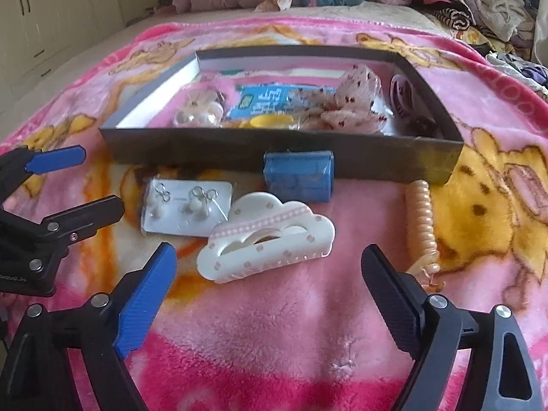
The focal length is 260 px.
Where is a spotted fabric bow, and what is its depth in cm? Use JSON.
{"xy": [352, 100], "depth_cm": 20.0}
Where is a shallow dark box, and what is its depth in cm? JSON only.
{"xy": [229, 150], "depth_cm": 18.5}
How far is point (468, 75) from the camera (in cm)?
32.7
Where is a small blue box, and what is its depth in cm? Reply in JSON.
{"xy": [299, 176], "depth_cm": 15.5}
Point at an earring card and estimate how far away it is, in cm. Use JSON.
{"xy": [187, 209], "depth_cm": 17.4}
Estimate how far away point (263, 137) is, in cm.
17.0
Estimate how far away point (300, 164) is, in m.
0.158
